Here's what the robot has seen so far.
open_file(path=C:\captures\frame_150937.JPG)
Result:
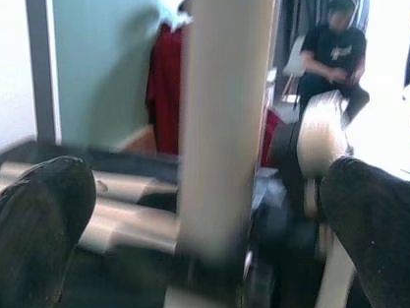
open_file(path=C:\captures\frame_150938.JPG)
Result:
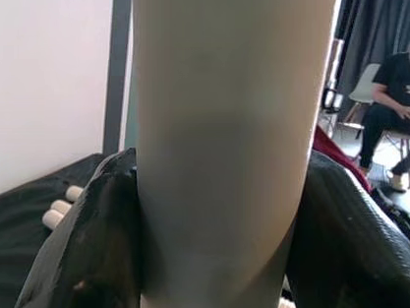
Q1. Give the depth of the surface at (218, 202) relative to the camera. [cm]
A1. 7 centimeters, roughly.

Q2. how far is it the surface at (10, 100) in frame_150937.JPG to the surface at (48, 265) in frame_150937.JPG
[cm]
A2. Close to 86 centimeters.

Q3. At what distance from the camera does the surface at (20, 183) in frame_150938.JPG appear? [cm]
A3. About 74 centimeters from the camera.

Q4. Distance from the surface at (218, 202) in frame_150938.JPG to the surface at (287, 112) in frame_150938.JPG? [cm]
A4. They're about 2 centimeters apart.

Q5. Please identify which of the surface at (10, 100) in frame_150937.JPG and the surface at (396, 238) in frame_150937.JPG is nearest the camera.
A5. Pretty sure it's the surface at (396, 238) in frame_150937.JPG.

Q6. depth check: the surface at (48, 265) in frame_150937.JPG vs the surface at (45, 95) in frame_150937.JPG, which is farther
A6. The surface at (45, 95) in frame_150937.JPG sits farther back.

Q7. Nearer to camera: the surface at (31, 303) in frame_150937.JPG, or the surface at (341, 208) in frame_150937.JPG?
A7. The surface at (31, 303) in frame_150937.JPG is closer to the camera.

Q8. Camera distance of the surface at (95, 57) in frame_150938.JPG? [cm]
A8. About 86 centimeters from the camera.

